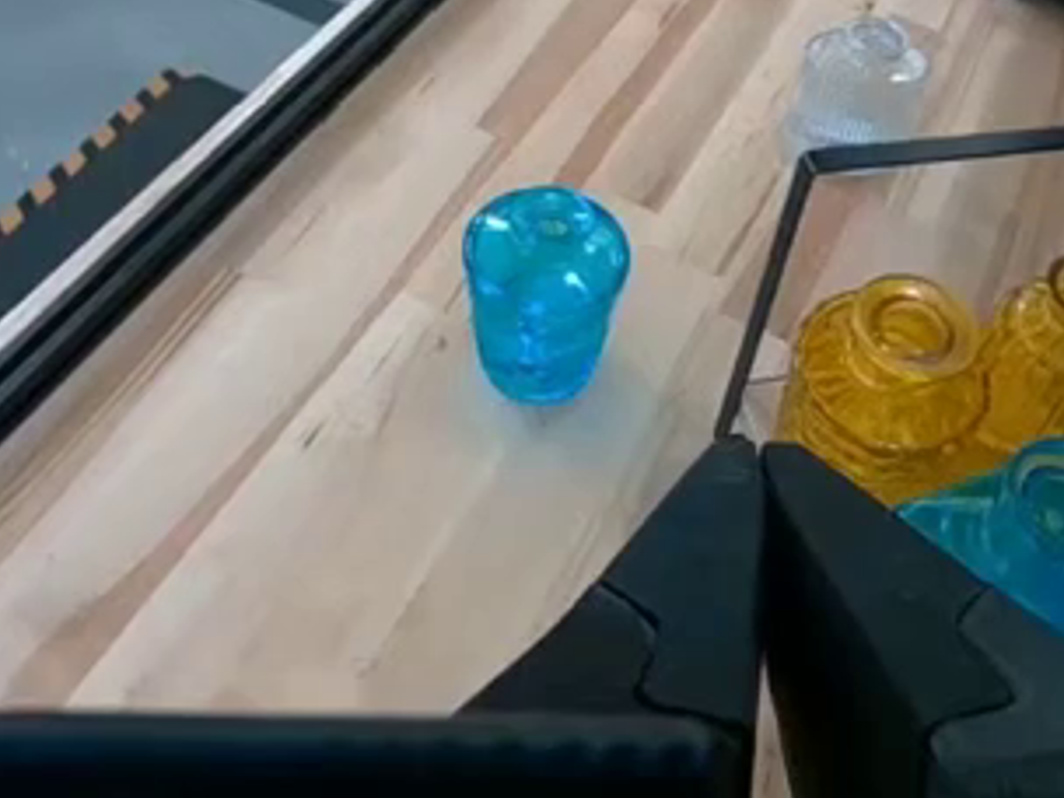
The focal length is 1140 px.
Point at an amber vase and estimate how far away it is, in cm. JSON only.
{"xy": [887, 390], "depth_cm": 38.7}
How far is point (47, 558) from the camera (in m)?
0.44
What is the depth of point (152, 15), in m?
1.93
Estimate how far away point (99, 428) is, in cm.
48.1
